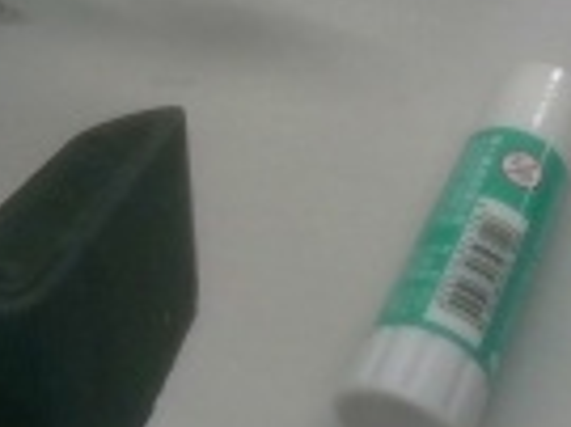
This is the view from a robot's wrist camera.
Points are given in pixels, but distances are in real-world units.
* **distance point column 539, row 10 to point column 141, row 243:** 216 mm
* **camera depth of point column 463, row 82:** 253 mm
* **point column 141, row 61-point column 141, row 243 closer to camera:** point column 141, row 243
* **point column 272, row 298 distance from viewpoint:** 211 mm
